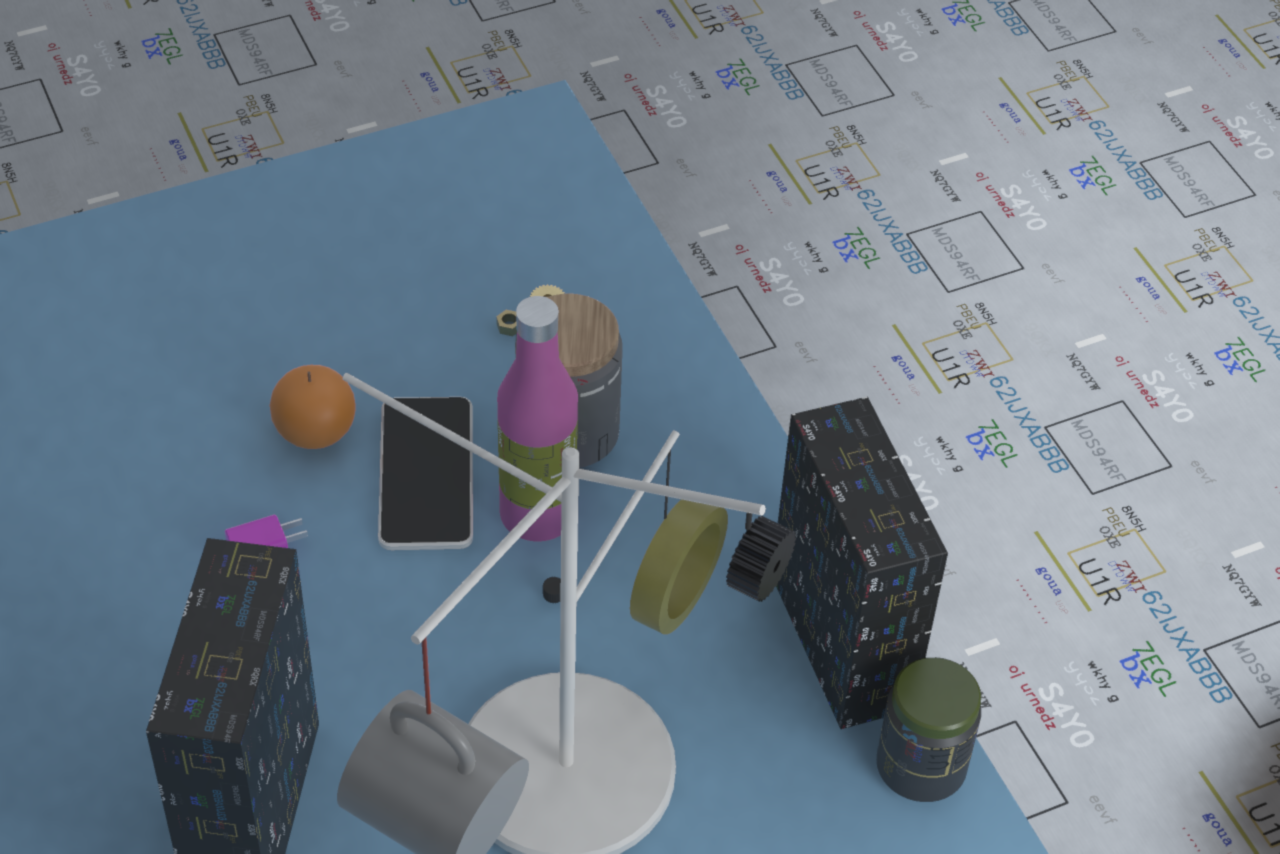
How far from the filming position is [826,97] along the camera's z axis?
137.63 inches

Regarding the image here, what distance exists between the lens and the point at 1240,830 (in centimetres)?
271.9

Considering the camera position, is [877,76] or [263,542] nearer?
[263,542]

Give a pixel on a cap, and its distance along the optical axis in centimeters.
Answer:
[552, 589], 181.6 centimeters

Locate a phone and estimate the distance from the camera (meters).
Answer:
(426, 476), 1.887 meters

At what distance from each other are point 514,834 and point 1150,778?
1.285m

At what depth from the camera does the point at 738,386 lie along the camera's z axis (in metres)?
1.969

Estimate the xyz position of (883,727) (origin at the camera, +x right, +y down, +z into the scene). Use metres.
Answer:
(0.173, 0.214, 1.697)

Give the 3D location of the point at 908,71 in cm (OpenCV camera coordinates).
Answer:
(39.8, -52.7, 353.8)

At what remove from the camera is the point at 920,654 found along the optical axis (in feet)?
5.614

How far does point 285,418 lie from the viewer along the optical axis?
1.873 metres

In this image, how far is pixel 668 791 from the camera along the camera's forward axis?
170.3 centimetres

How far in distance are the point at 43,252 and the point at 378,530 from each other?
0.428 meters

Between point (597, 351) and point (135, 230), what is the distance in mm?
484

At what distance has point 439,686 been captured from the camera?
1.770m

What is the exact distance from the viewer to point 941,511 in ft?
9.857

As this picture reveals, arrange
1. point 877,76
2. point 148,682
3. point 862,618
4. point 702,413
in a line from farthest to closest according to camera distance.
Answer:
point 877,76 > point 702,413 > point 148,682 > point 862,618

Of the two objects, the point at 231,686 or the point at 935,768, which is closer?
the point at 231,686

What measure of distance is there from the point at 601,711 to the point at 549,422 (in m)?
0.215
